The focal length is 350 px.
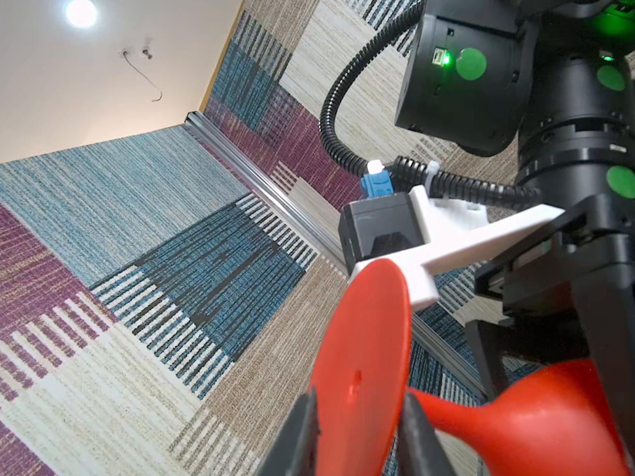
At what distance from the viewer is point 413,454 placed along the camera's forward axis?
0.248ft

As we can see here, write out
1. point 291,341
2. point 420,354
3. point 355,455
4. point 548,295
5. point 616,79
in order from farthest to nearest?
point 420,354 > point 291,341 > point 616,79 > point 548,295 > point 355,455

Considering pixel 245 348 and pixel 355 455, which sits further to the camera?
pixel 245 348

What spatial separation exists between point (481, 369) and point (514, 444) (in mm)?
76

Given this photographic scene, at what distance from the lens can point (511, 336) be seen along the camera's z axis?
181mm

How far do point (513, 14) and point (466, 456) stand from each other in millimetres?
781

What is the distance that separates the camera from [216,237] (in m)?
0.698

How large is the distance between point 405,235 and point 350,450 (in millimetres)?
75

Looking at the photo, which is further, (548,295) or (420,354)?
(420,354)

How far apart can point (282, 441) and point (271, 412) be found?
0.529 metres

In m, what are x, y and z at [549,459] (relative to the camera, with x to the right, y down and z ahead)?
(0.073, 0.065, 0.106)

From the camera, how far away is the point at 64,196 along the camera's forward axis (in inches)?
22.66

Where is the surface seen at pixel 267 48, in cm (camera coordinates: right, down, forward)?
(-10.0, -36.8, 70.9)

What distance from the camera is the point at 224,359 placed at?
567 millimetres

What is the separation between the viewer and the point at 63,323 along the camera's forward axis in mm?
480

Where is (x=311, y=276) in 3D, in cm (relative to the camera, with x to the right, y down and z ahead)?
(-1.1, 7.7, 77.8)

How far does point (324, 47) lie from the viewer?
656mm

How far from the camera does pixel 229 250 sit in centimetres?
69.6

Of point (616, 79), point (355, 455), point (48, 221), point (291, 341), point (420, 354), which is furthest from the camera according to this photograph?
point (420, 354)

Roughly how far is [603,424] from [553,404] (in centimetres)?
1.4

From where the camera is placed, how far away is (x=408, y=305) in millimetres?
93

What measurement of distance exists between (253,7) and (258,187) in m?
0.355

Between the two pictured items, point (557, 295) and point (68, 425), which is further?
point (68, 425)
